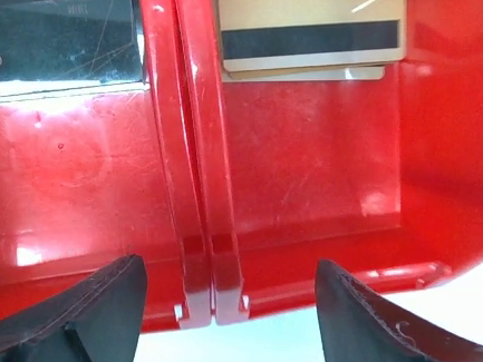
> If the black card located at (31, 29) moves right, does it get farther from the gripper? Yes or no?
no
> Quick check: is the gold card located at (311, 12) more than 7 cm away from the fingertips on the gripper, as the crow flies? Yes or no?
yes
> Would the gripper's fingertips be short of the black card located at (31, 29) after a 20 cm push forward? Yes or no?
no
